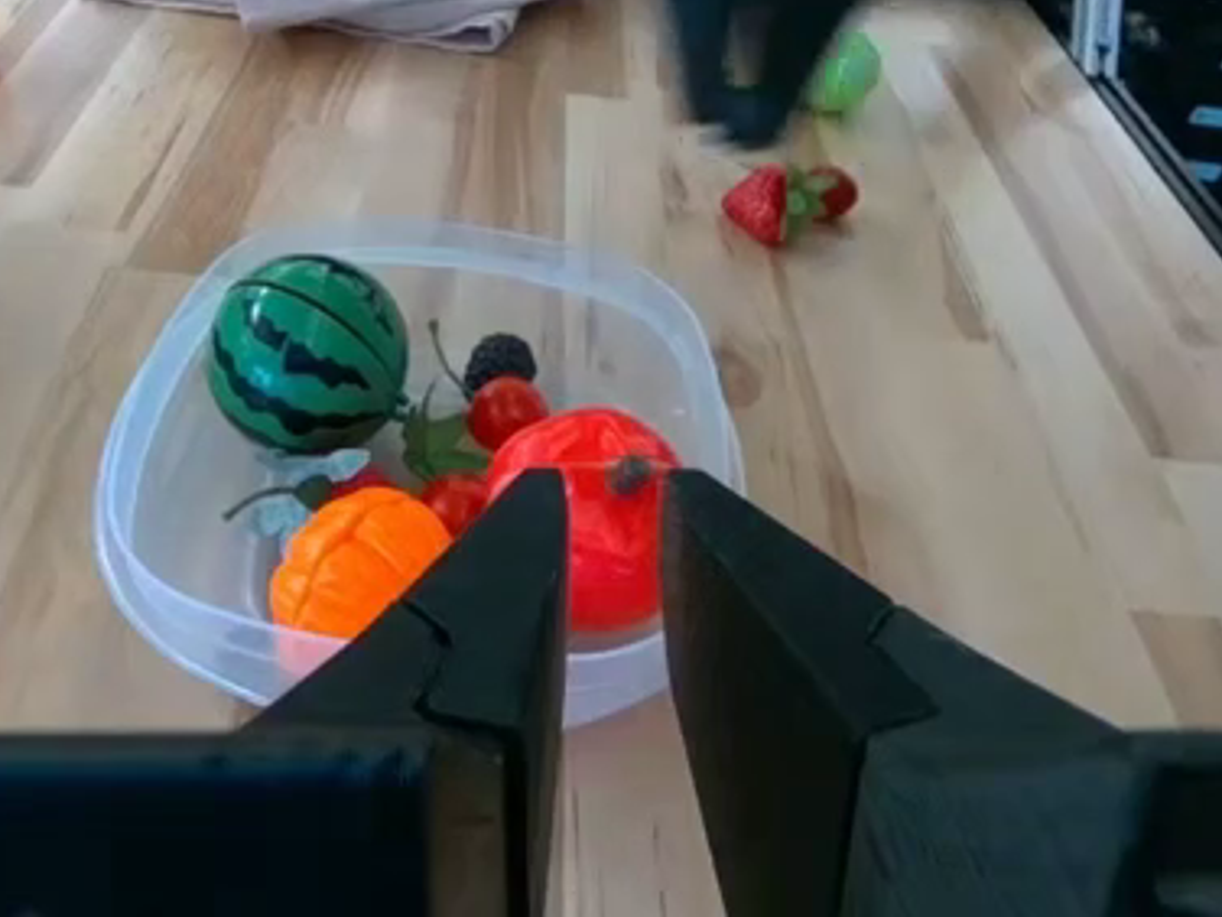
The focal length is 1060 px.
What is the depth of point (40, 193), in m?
0.440
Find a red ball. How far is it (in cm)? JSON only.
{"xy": [593, 502], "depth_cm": 27.2}
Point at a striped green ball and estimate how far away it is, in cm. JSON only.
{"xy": [303, 356], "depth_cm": 31.2}
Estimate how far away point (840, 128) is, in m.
0.558
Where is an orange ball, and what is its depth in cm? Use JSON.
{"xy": [355, 557], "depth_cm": 26.7}
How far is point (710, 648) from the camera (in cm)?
8.6
